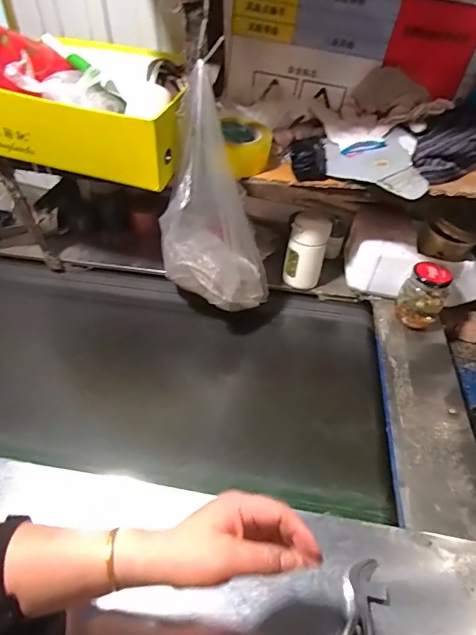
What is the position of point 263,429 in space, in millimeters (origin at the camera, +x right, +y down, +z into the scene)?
(42, 185, 718)

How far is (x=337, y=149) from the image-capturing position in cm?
77.7

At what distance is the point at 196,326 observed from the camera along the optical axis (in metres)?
0.879

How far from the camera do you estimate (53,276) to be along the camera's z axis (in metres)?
0.972

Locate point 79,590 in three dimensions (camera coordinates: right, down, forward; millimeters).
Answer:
(-129, 221, 353)

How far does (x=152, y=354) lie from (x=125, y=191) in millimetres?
416

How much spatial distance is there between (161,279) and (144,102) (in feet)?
1.142

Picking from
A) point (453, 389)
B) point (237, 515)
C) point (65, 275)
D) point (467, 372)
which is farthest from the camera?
point (65, 275)

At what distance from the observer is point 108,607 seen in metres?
0.482

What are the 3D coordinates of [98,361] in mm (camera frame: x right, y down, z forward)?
(-269, 85, 839)

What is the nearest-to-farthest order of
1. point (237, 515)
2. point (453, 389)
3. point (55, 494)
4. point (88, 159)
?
point (237, 515)
point (55, 494)
point (88, 159)
point (453, 389)

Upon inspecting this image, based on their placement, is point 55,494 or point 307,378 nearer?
point 55,494

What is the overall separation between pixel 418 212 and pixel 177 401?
659mm

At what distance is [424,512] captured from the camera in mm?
598

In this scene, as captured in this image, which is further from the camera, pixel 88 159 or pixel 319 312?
pixel 319 312

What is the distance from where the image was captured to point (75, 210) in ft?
3.232

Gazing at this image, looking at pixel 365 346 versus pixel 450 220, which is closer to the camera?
pixel 365 346

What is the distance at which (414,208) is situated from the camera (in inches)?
37.71

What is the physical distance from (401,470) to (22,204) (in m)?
0.829

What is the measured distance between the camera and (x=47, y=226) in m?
0.983

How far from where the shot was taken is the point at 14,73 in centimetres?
70.6

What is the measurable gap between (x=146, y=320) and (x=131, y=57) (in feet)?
1.602

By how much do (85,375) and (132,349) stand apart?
0.100 metres
